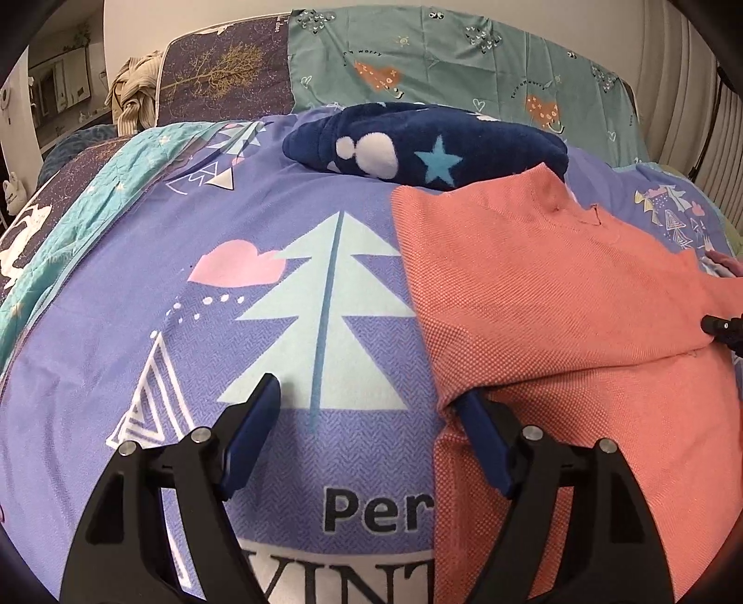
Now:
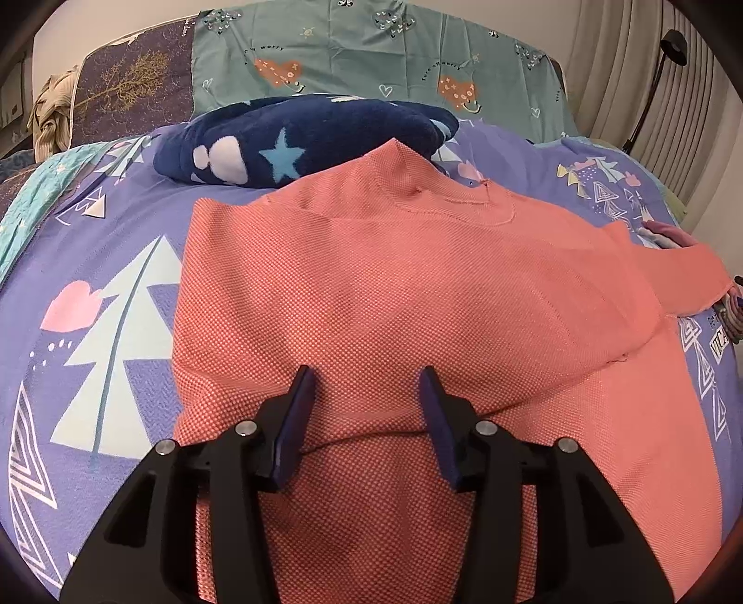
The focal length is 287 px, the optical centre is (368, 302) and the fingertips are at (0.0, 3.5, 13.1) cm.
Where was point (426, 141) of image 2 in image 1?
[563, 169]
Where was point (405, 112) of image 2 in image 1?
[546, 141]
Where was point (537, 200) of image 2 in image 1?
[629, 225]
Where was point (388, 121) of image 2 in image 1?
[535, 146]
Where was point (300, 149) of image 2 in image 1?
[457, 157]
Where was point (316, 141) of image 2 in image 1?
[471, 153]
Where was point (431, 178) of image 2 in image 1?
[565, 200]
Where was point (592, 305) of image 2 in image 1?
[677, 316]
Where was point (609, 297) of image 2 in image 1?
[686, 311]
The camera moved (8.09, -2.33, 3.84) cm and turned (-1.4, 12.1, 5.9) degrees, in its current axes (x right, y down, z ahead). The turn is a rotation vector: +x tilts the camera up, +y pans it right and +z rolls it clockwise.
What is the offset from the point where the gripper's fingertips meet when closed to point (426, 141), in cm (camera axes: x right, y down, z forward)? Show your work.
Match in image 1: (563, 169)
Lens distortion: too large to triangulate
Depth by eye: about 20.4 cm
Right of the camera: about 4.8 cm
Down from the camera: about -13.2 cm
Offset = (right, down, depth) - fingertips = (4.8, -13.2, 20.4) - (0.0, 3.5, 13.1) = (4.8, -16.7, 7.3) cm
Between the fingers? no
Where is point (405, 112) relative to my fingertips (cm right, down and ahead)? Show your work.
Match in image 1: (546, 141)
Lens distortion: too large to triangulate
Depth by eye: about 20.4 cm
Right of the camera: about 3.2 cm
Down from the camera: about -16.3 cm
Offset = (right, down, depth) - fingertips = (3.2, -16.3, 20.4) - (0.0, 3.5, 13.1) = (3.2, -19.8, 7.3) cm
Between the fingers? no
